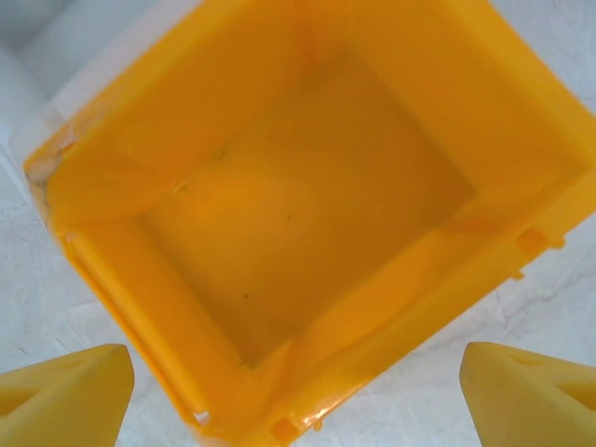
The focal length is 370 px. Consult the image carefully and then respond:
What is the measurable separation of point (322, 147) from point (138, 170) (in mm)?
86

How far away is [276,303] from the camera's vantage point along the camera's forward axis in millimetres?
185

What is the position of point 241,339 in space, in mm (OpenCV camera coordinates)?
(-26, 59, 187)

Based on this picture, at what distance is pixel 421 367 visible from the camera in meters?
0.176

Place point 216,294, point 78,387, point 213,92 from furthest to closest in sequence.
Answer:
point 216,294 → point 213,92 → point 78,387

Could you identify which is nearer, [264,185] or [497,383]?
[497,383]

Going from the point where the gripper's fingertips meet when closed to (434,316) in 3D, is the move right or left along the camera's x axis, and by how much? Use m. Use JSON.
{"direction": "right", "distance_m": 0.040}

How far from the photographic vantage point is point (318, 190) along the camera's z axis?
18.2 cm

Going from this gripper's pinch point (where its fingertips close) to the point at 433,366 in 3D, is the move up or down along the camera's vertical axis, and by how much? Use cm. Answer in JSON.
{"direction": "down", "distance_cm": 3.3}

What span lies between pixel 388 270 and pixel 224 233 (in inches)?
3.31

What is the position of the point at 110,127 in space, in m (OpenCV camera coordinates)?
(-0.060, -0.032, 0.119)

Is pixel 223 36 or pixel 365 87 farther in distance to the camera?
pixel 365 87

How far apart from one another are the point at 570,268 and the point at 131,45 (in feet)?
0.821

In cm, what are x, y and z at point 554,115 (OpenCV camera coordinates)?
(7.2, -3.0, 10.0)

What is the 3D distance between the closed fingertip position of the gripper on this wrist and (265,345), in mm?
97

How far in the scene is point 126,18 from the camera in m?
0.200

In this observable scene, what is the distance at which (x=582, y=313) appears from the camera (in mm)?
167

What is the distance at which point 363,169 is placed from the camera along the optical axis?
0.179 metres

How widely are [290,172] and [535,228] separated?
11.2 cm

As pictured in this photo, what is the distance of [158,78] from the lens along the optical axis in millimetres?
115

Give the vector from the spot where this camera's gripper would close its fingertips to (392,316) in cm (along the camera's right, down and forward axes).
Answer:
(3.0, -0.7, 1.9)

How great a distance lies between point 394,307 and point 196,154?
0.378 feet

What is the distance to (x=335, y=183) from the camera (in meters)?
0.181

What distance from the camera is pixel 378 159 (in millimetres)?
178

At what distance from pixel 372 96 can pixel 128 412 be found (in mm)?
209

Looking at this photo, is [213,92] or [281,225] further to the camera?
[281,225]

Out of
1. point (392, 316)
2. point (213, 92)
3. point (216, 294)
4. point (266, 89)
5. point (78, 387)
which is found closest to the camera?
point (78, 387)
